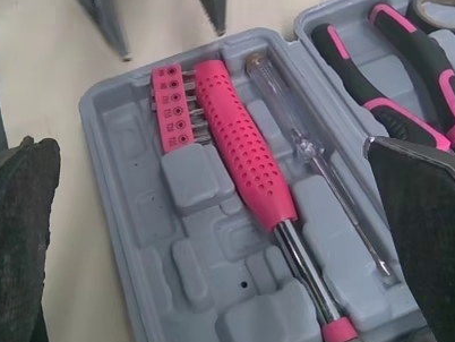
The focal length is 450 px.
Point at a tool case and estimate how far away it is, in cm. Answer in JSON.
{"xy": [221, 313], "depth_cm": 17.8}
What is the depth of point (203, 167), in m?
0.209
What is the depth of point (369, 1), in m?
0.257
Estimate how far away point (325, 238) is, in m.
0.184
